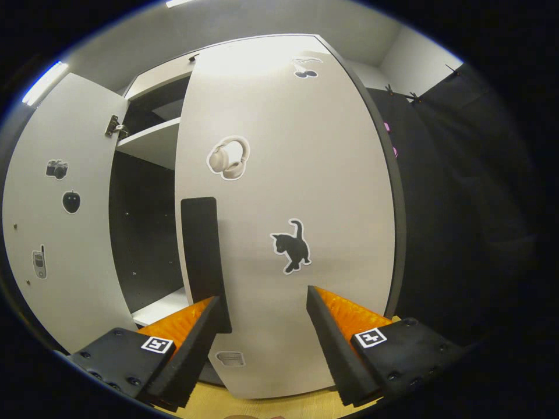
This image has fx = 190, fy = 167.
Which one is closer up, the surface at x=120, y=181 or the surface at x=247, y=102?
surface at x=247, y=102
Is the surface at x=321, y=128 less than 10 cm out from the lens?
No.
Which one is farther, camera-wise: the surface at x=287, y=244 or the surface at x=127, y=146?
surface at x=127, y=146
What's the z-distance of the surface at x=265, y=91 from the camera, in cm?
22.6
